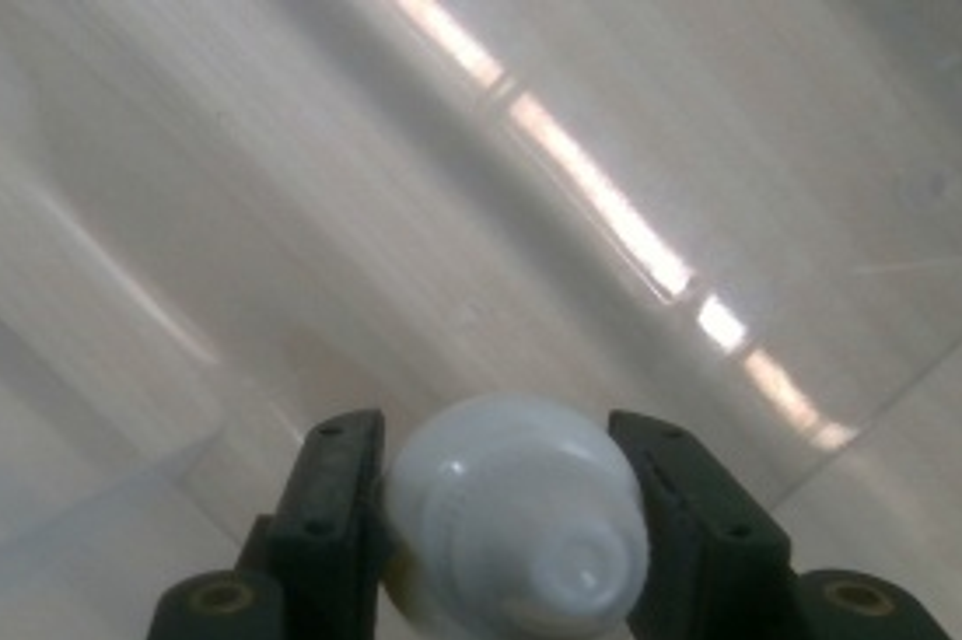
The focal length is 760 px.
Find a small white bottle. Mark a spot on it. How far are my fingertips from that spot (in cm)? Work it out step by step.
Where the fingertips would meet: pixel (482, 463), depth ~ 11.2 cm
Small white bottle: pixel (512, 487), depth ~ 8.1 cm
Forward = object depth - fingertip depth = 8.1 - 11.2 = -3.1 cm
Right of the fingertips ~ 0.1 cm
Down from the fingertips ~ 0.1 cm
Straight-line distance = sqrt(forward**2 + right**2 + down**2) = sqrt((-3.1)**2 + 0.1**2 + 0.1**2) = 3.1 cm
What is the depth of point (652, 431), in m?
0.106
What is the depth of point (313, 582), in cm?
7.5
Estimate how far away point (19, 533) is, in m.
0.168
